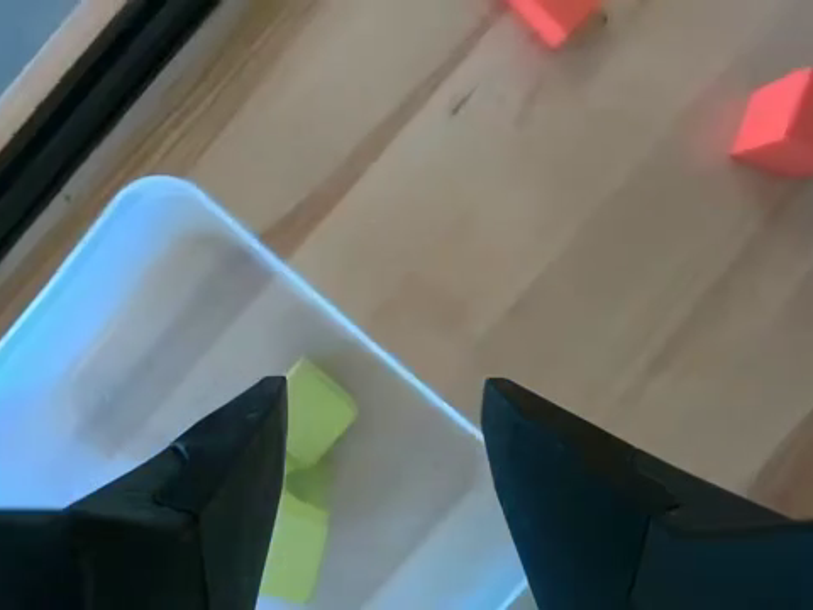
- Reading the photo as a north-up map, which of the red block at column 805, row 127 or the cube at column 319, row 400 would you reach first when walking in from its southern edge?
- The cube.
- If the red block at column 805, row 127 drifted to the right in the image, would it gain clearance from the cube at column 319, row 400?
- Yes.
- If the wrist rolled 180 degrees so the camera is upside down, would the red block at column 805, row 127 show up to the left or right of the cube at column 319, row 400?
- Left.
